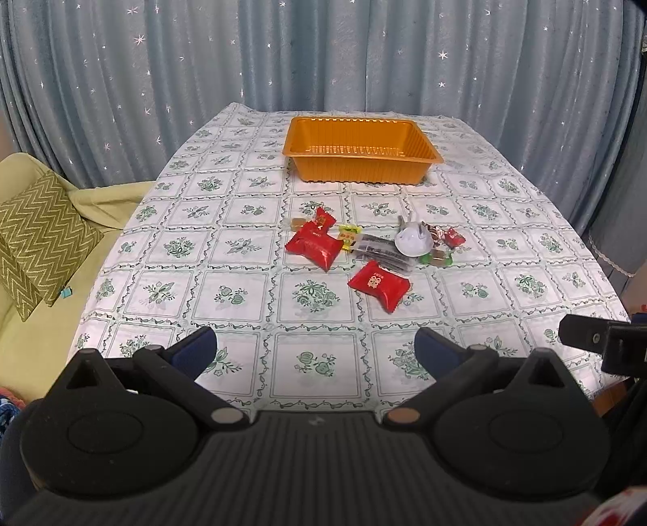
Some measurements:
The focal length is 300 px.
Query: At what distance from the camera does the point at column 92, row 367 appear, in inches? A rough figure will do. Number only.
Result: 3
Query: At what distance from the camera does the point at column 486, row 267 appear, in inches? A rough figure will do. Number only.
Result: 15
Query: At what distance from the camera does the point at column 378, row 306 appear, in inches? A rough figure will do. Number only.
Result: 13
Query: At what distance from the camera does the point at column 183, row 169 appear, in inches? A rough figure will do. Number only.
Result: 23
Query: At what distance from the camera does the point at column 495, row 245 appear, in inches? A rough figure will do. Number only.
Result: 16
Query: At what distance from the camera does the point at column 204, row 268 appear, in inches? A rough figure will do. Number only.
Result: 15
